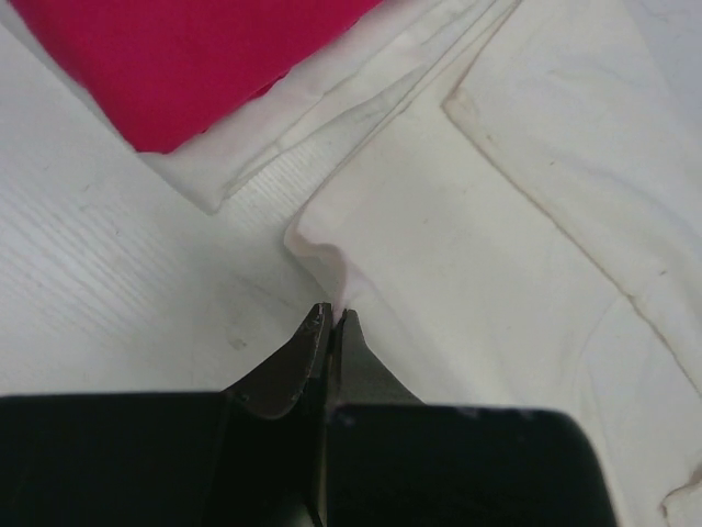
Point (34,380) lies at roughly 21.3 cm from the camera.
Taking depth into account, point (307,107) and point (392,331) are 13.8 cm apart.
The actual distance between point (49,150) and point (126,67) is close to 6.3 cm.
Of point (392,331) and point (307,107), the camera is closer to point (307,107).
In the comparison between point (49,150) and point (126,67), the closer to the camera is point (126,67).
